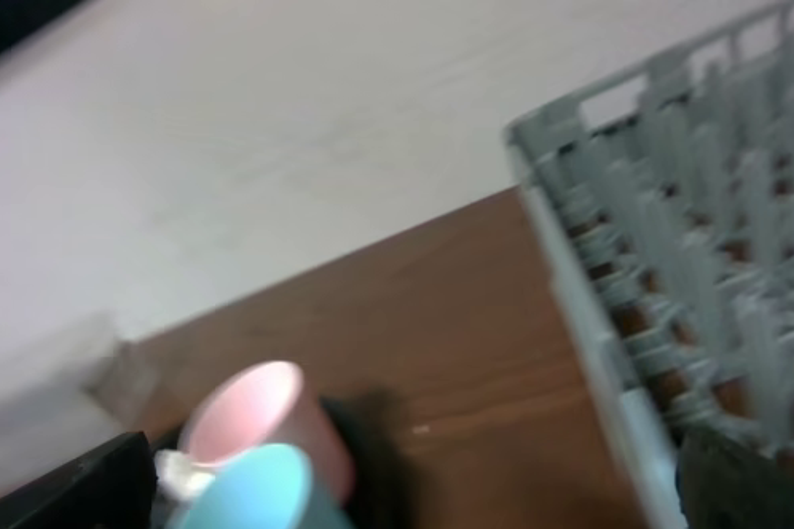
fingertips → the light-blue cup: 22.0 centimeters
